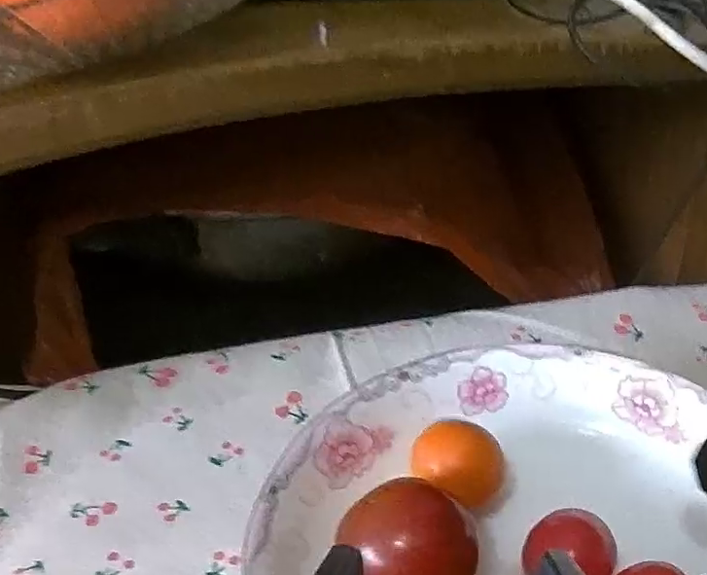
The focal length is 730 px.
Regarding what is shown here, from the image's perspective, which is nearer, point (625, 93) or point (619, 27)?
point (619, 27)

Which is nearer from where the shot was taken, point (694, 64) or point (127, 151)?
point (694, 64)

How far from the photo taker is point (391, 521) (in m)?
0.194

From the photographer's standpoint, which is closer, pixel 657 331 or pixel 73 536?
pixel 73 536

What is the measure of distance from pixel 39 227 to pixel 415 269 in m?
0.206

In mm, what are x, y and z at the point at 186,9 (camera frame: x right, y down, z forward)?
(-66, -108, 259)

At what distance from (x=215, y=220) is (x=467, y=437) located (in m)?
0.212

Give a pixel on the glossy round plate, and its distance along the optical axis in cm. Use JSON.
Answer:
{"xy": [645, 402], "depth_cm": 25.0}

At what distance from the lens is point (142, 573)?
9.12 inches

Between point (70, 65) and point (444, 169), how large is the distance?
20.7 centimetres

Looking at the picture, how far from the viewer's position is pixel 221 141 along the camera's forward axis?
392mm

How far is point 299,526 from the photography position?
0.717 ft

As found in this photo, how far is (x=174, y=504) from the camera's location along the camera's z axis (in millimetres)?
258

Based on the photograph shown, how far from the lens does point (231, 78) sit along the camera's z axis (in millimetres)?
256

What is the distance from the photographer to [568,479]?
0.243 m

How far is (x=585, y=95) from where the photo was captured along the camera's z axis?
52.3cm

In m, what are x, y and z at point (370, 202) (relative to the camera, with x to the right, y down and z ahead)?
(0.008, -0.042, 0.354)

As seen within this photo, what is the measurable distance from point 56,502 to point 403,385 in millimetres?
144
